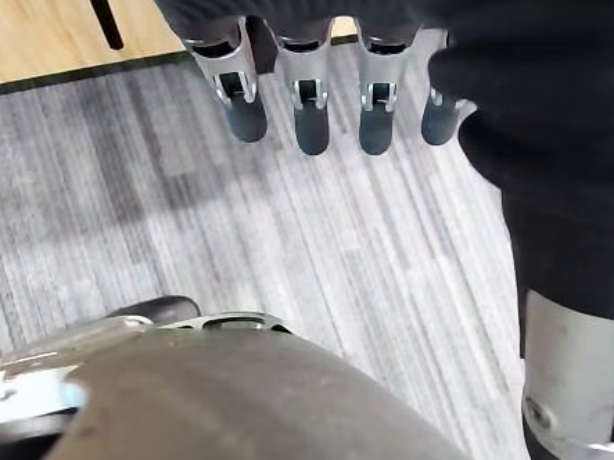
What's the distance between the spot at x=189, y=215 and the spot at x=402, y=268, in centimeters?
about 34.7 cm

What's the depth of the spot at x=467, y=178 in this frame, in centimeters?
about 72.6 cm

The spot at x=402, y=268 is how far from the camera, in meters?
about 0.683 m

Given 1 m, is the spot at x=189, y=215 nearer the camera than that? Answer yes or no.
yes

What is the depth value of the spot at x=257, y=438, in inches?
about 4.0 in

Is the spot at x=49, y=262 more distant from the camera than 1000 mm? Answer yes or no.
no

